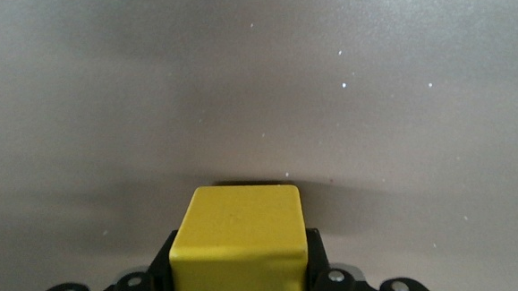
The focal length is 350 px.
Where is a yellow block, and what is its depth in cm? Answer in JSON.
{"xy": [239, 252], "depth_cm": 12.1}
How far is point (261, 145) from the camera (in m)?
0.16
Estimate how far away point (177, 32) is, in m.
0.15
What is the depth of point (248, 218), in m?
0.14
